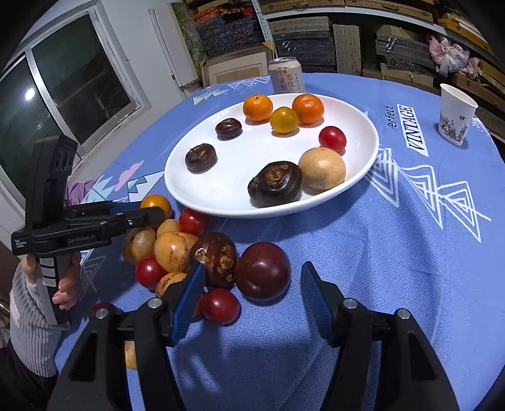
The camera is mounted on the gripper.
If someone viewed this photo upside down, would the dark purple plum located at <262, 270> look higher than the drink can located at <285, 75> to them?
=> yes
Cropping away the upper part of the picture bit by bit, which of the dark purple plum located at <262, 270> or the drink can located at <285, 75> is the last to remain?
=> the dark purple plum
If the two objects were actually the same size, which would look bigger in the image, the drink can located at <285, 75> or the dark purple plum located at <262, 270>?
=> the dark purple plum
